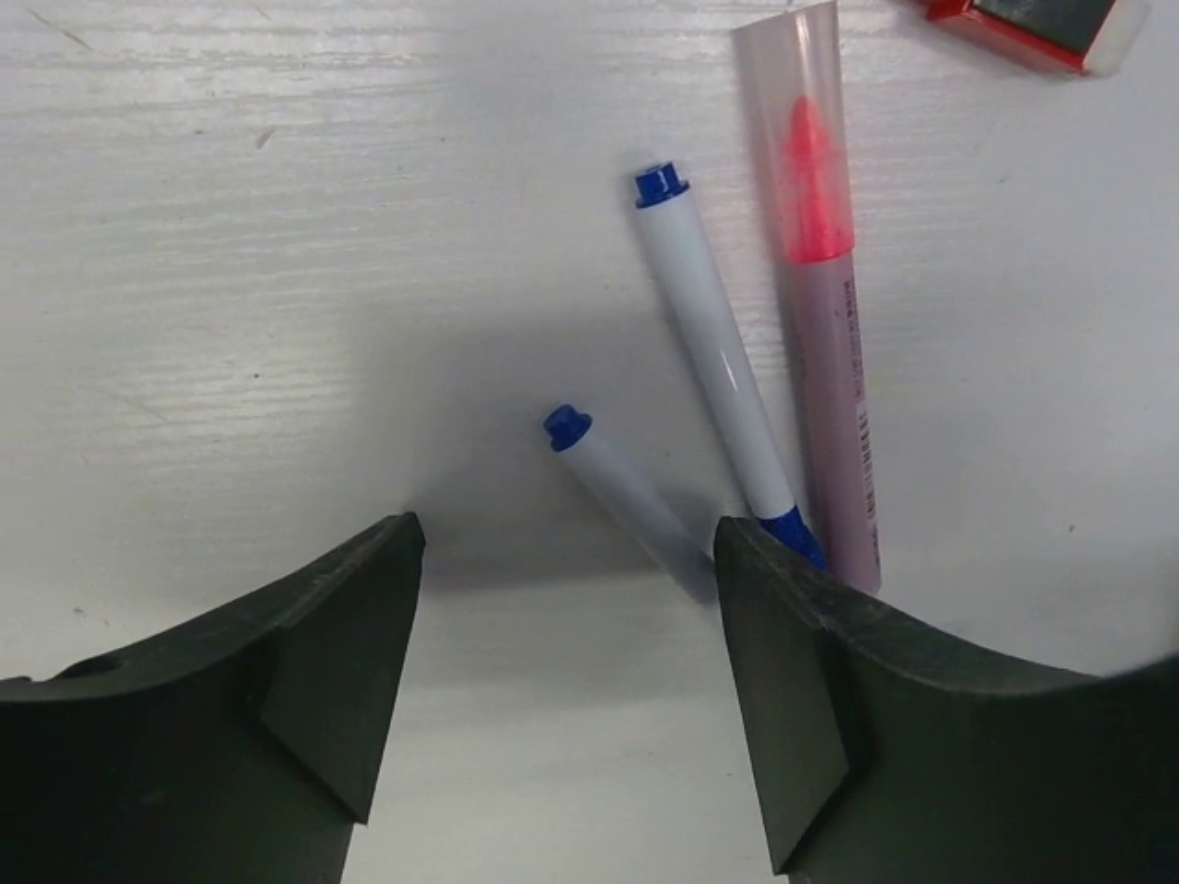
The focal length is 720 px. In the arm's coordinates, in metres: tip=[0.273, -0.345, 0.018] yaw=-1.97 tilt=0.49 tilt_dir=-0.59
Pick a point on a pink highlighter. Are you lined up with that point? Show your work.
Pink highlighter: pixel (793, 50)
Spot straight below the gripper: (565, 522)
Error right in the image ≈ 0.038 m
Error up in the image ≈ 0.088 m
Image right, in the arm's axes = (cos(yaw), sin(yaw)) = (cos(-1.97), sin(-1.97)) = (-0.389, -0.921)
Image up, in the arm's axes = (-sin(yaw), cos(yaw)) = (0.921, -0.389)
Move = error right × image right + error up × image up = 0.038 × (-0.389, -0.921) + 0.088 × (0.921, -0.389) = (0.066, -0.069) m
Target = tip + move = (0.273, -0.345) + (0.066, -0.069) = (0.339, -0.414) m
Length of the move = √(0.066² + (-0.069)²) = 0.095 m
Lined up (within 0.02 m)? 0.095 ≥ 0.02, so no
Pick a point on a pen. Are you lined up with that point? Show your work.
Pen: pixel (669, 220)
Spot straight below the gripper: (565, 522)
Error right in the image ≈ 0.019 m
Error up in the image ≈ 0.062 m
Image right, in the arm's axes = (cos(yaw), sin(yaw)) = (cos(-1.97), sin(-1.97)) = (-0.389, -0.921)
Image up, in the arm's axes = (-sin(yaw), cos(yaw)) = (0.921, -0.389)
Move = error right × image right + error up × image up = 0.019 × (-0.389, -0.921) + 0.062 × (0.921, -0.389) = (0.050, -0.042) m
Target = tip + move = (0.273, -0.345) + (0.050, -0.042) = (0.323, -0.387) m
Length of the move = √(0.050² + (-0.042)²) = 0.065 m
Lined up (within 0.02 m)? 0.065 ≥ 0.02, so no
